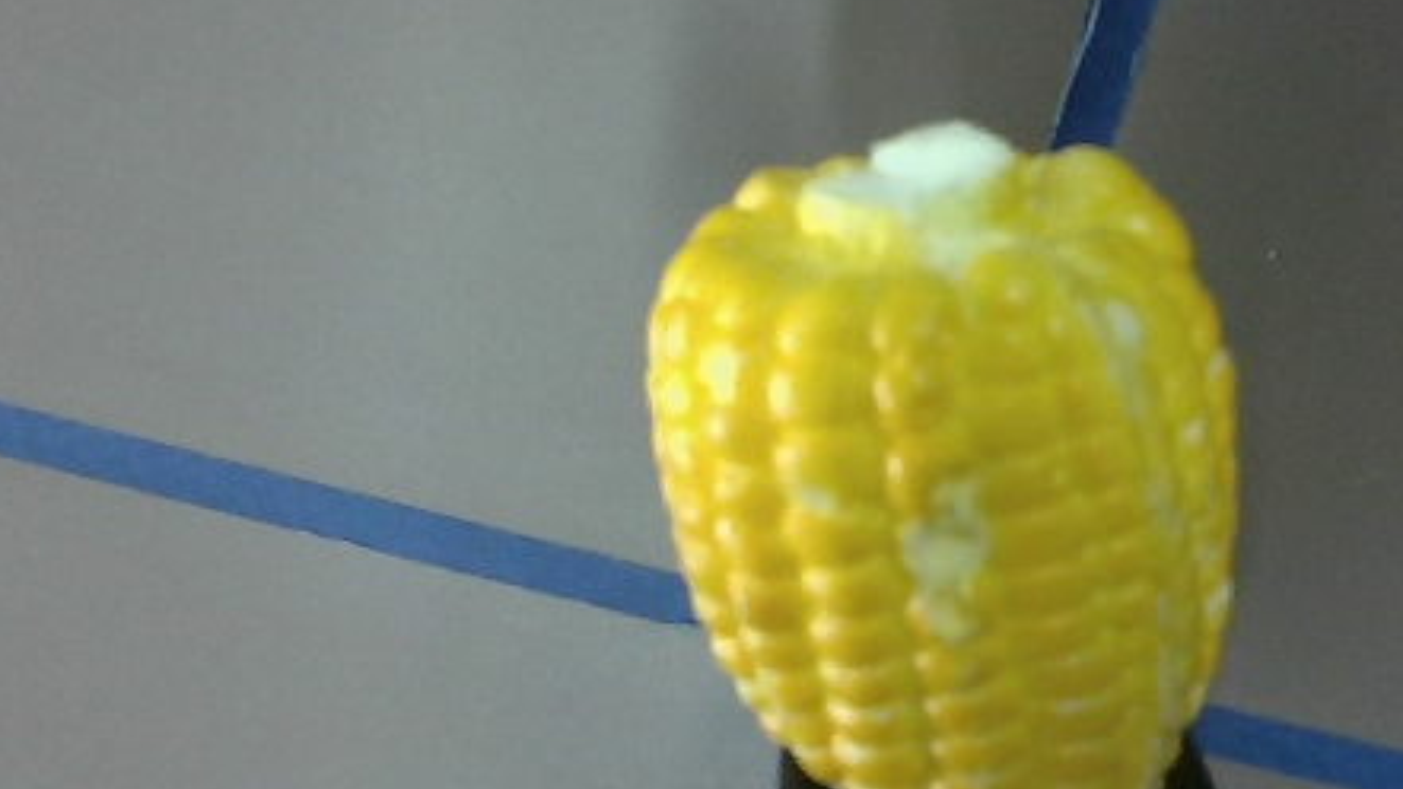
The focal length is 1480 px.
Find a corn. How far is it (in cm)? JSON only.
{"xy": [940, 373], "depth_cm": 12.0}
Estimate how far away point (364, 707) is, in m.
0.267
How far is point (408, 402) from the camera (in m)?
0.252
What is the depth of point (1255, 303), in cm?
23.8
